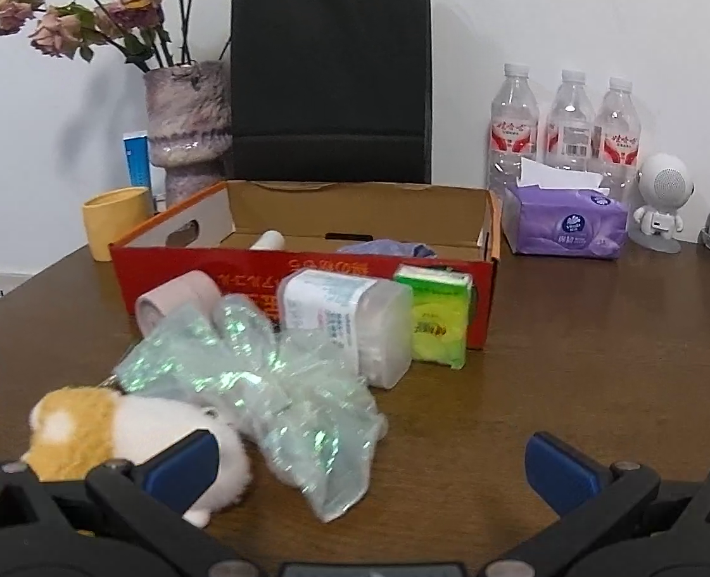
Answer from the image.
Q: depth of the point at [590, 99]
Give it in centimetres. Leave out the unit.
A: 56.9
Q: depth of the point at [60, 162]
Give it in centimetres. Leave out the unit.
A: 83.4
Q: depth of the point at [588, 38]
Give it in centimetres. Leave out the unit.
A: 53.6
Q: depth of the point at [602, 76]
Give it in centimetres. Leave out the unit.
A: 55.3
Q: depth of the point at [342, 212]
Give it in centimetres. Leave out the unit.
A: 56.3
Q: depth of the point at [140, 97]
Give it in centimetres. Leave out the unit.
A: 73.6
